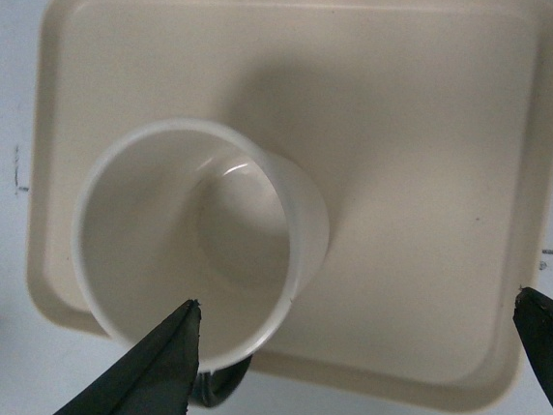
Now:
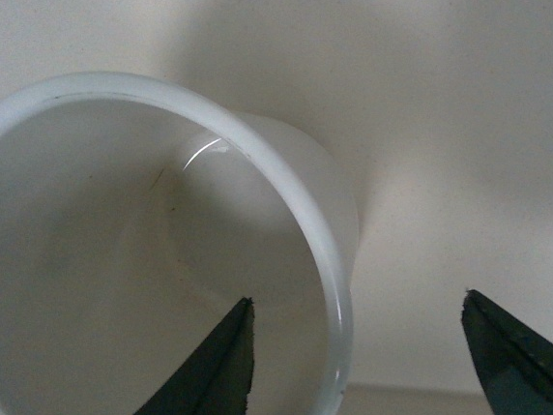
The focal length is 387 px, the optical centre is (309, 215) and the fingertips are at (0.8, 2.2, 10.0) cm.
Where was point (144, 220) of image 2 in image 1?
[181, 212]
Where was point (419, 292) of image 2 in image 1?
[363, 293]
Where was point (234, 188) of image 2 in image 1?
[248, 201]
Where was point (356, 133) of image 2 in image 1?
[337, 175]
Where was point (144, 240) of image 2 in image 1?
[178, 227]
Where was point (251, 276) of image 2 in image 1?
[248, 266]
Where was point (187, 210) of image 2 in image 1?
[211, 211]
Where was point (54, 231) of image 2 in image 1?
[132, 203]
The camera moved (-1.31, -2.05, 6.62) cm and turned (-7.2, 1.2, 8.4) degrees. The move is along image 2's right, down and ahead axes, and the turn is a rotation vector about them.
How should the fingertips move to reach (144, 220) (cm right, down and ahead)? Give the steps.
Match in image 1: (181, 212)
Lens distortion: small
Corrected for the turn = (181, 212) rotated by (7.2, -1.2, -8.4) degrees = (169, 183)
Disparity in y = 183 − 220 = -37 px
Pixels from centre = 183 − 215 = -32 px
Depth = (focal length × move down − pixels from centre × move ahead) / disparity = (387 × (-2.05) − (-32) × 6.62) / (-37) = (-793.35 − (-211.84)) / (-37) = -581.51 / (-37) = 15.7 cm
Right of the camera = (x − centre x) × depth / focal length = (144 − 309) × 15.7 / 387 = -6.7 cm
Down from the camera = (y − centre y) × depth / focal length = (220 − 215) × 15.7 / 387 = 0.2 cm
Offset = (right, down, depth) − fingertips = (-6.7, 0.2, 15.7) − (0.8, 2.2, 10.0) = (-7.5, -2.0, 5.7) cm
Between the fingers? no
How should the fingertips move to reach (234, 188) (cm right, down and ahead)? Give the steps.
Match in image 1: (248, 201)
Lens distortion: small
Corrected for the turn = (248, 201) rotated by (7.2, -1.2, -8.4) degrees = (234, 162)
Disparity in y = 162 − 188 = -26 px
Pixels from centre = 162 − 215 = -53 px
Depth = (focal length × move down − pixels from centre × move ahead) / disparity = (387 × (-2.05) − (-53) × 6.62) / (-26) = (-793.35 − (-350.86)) / (-26) = -442.49 / (-26) = 17.0 cm
Right of the camera = (x − centre x) × depth / focal length = (234 − 309) × 17.0 / 387 = -3.3 cm
Down from the camera = (y − centre y) × depth / focal length = (188 − 215) × 17.0 / 387 = -1.2 cm
Offset = (right, down, depth) − fingertips = (-3.3, -1.2, 17.0) − (0.8, 2.2, 10.0) = (-4.1, -3.4, 7.0) cm
Between the fingers? no
